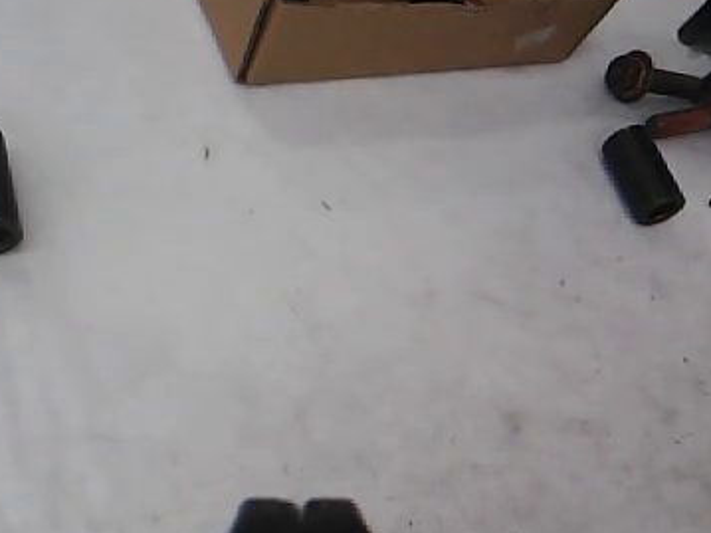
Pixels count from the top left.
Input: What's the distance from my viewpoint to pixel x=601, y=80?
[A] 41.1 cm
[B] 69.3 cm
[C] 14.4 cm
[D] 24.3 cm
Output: A
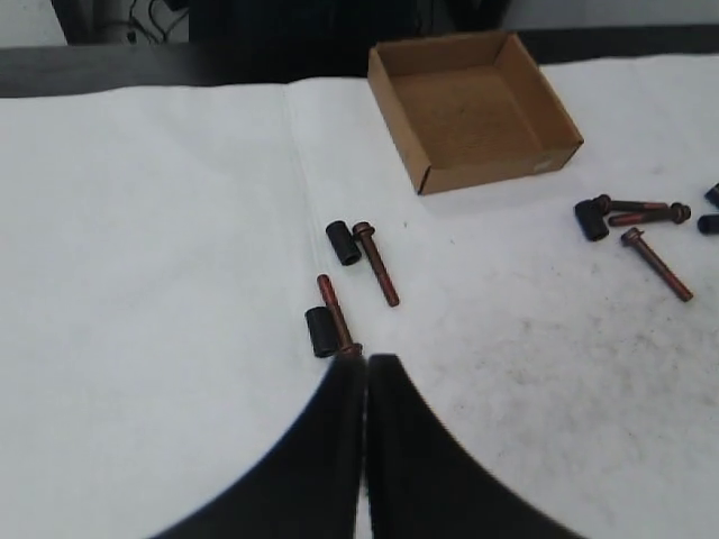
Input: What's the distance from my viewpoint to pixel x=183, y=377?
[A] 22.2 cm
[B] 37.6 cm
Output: B
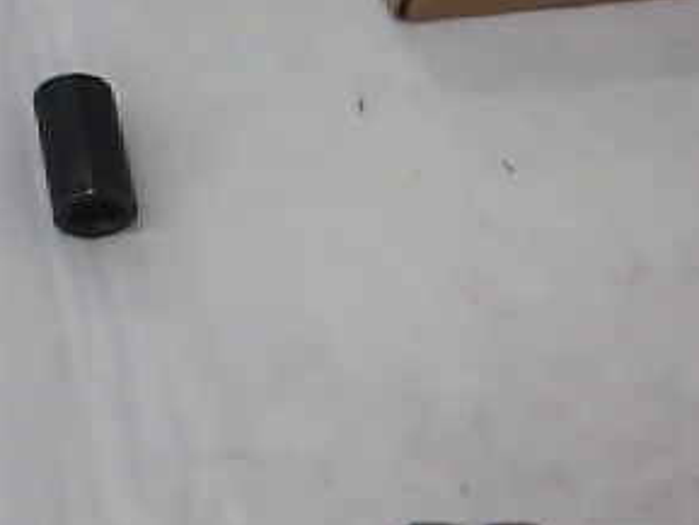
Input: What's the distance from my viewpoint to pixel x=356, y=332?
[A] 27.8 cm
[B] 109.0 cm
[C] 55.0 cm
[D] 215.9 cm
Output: A
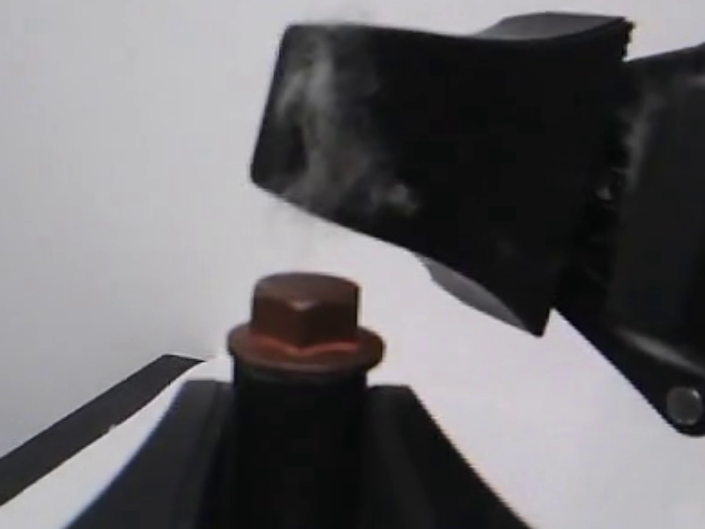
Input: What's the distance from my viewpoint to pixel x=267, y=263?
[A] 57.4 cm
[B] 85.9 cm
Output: B
